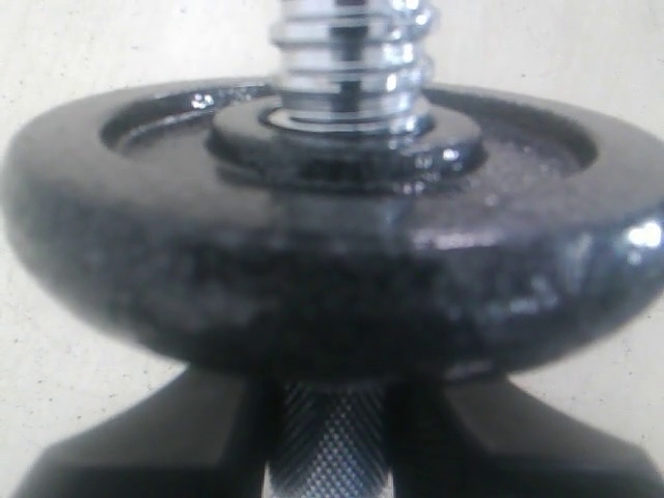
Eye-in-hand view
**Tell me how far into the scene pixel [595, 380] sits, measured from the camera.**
203 mm.

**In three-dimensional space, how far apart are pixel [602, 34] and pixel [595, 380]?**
138 mm.

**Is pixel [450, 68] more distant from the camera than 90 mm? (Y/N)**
Y.

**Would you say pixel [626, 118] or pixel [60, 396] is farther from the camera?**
Pixel [626, 118].

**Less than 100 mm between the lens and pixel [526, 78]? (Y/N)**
N.

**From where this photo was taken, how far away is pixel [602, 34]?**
209 mm.

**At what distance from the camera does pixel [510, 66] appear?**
205 mm.

